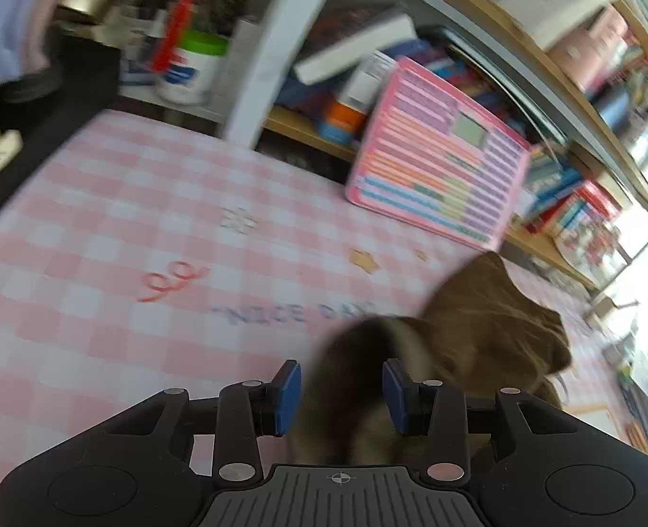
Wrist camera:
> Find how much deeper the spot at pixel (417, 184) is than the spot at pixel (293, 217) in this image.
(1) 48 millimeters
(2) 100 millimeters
(2) 100 millimeters
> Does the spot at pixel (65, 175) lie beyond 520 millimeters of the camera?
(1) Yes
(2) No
(2) No
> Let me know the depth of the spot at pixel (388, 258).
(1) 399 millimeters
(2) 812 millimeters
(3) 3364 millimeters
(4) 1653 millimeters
(1) 399 millimeters
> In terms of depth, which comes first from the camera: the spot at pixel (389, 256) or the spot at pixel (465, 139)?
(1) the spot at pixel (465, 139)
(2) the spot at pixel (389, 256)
(2) the spot at pixel (389, 256)
